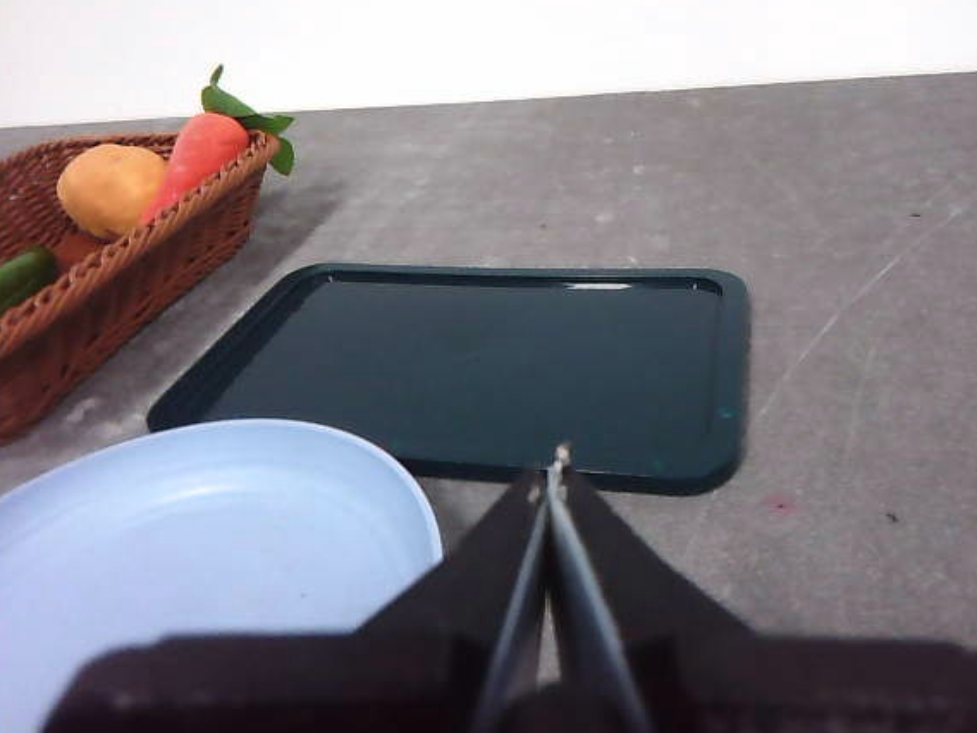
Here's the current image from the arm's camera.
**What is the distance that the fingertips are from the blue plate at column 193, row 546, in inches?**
9.1

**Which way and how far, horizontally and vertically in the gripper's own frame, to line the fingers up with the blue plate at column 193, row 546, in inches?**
left 5.4 and down 4.5

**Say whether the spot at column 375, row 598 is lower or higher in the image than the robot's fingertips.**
lower

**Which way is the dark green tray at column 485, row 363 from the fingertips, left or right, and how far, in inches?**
left 1.2

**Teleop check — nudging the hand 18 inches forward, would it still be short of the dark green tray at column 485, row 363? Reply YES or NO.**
NO

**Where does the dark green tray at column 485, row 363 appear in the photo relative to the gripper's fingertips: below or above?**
above

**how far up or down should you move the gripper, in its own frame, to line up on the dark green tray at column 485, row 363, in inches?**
down 3.1

